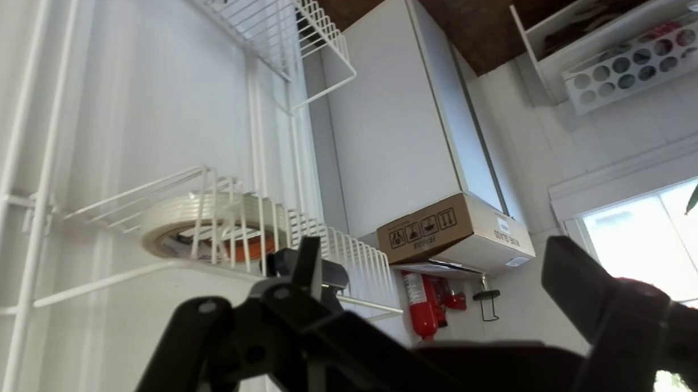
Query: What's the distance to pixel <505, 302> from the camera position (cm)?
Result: Depth: 140.2 centimetres.
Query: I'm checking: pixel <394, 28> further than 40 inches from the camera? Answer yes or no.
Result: yes
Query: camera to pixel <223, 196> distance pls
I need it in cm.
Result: Pixel <223, 196> sits about 24.6 centimetres away.
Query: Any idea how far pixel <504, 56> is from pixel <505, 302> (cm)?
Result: Estimated: 93.2 centimetres.
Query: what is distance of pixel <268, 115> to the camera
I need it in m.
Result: Looks like 0.525 metres.
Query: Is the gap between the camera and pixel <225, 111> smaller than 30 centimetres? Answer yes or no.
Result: no
